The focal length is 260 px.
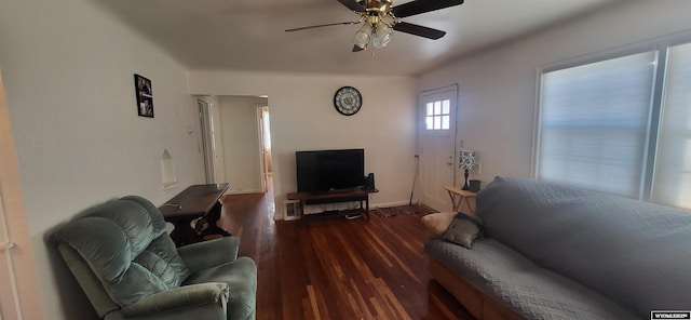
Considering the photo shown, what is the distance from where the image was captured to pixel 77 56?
1.55 m

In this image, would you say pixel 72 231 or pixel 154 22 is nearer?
pixel 72 231

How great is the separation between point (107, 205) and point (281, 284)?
57.5 inches

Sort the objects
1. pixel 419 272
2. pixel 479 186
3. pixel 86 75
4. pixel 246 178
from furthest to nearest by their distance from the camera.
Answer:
pixel 246 178, pixel 479 186, pixel 419 272, pixel 86 75

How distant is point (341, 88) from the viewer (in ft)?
13.6

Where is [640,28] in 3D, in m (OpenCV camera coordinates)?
(2.11, -0.94, 1.84)

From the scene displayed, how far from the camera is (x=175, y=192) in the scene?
288 cm

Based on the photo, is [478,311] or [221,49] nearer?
[478,311]

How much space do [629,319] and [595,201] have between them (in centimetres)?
77

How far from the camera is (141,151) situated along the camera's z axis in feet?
7.31

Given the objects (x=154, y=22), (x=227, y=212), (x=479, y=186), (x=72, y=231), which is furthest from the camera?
(x=227, y=212)

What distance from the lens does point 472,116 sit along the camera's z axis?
3398mm

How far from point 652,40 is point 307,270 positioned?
3.27 meters

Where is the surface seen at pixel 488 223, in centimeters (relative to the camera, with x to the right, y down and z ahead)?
(129, 57, 233)

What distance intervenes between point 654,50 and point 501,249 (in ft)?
5.70

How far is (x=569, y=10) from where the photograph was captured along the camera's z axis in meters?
2.02

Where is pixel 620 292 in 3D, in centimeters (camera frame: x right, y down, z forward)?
(155, 75, 146)

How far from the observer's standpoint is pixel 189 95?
366 cm

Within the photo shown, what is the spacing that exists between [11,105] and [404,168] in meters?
4.34

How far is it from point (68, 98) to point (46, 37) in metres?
0.32

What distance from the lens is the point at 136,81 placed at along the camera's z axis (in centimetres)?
220

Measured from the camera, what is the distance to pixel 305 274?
2.53m

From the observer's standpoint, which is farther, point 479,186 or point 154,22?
point 479,186
